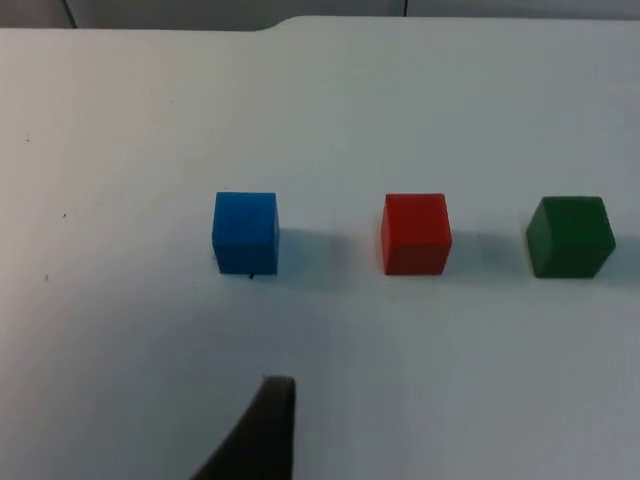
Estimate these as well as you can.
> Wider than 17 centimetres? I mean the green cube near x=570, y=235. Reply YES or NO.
NO
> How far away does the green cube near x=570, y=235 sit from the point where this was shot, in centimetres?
48.7 centimetres
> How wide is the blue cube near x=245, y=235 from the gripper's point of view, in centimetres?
5.2 centimetres
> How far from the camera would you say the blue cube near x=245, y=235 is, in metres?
0.483 metres
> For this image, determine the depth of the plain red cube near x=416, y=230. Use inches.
19.3 inches
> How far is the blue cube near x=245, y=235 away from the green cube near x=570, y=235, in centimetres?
25.8 centimetres
